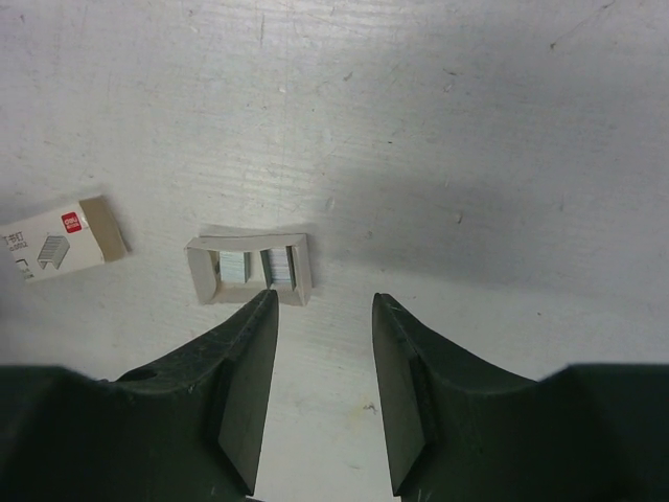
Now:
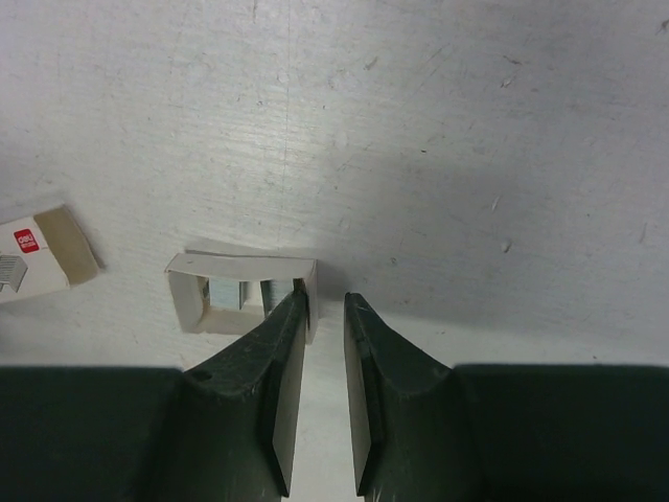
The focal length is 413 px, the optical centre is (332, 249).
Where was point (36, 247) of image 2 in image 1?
[79, 227]
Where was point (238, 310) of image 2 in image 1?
[244, 284]
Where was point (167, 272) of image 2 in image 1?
[186, 249]
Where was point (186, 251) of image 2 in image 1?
[201, 234]
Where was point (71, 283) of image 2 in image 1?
[105, 259]
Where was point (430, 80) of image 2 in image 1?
[391, 87]
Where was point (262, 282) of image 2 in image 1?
[263, 252]
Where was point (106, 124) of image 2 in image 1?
[142, 128]
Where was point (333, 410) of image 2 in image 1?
[325, 378]
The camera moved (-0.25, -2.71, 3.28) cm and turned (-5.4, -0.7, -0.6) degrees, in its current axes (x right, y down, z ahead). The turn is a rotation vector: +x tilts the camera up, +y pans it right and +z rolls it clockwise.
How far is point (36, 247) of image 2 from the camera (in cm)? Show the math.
Match in image 1: (79, 227)
Lens distortion: small
Corrected for the turn = (79, 227) rotated by (5.4, 0.7, 0.6) degrees = (84, 185)
Disparity in y = 185 − 247 = -62 px
Pixels from centre = 185 − 249 = -64 px
Depth = (focal length × move down − pixels from centre × move ahead) / disparity = (413 × (-2.71) − (-64) × 3.28) / (-62) = (-1119.23 − (-209.92)) / (-62) = -909.31 / (-62) = 14.7 cm
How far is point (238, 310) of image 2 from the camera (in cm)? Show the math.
Match in image 1: (244, 284)
Lens distortion: small
Corrected for the turn = (244, 284) rotated by (5.4, 0.7, 0.6) degrees = (249, 244)
Disparity in y = 244 − 310 = -66 px
Pixels from centre = 244 − 249 = -5 px
Depth = (focal length × move down − pixels from centre × move ahead) / disparity = (413 × (-2.71) − (-5) × 3.28) / (-66) = (-1119.23 − (-16.4)) / (-66) = -1102.83 / (-66) = 16.7 cm
